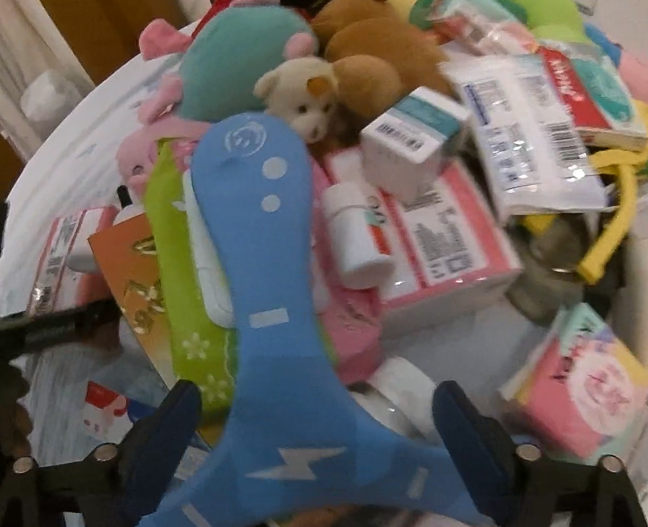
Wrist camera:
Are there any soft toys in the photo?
Yes, there are soft toys near the top of the pile.
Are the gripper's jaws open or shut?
open
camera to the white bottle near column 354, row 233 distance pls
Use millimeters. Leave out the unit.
152
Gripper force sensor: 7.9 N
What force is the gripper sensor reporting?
The gripper force sensor is reporting 7.9 N.
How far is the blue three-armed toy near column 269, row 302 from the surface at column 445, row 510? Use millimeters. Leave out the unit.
129
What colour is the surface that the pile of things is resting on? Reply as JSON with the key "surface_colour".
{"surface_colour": "white"}
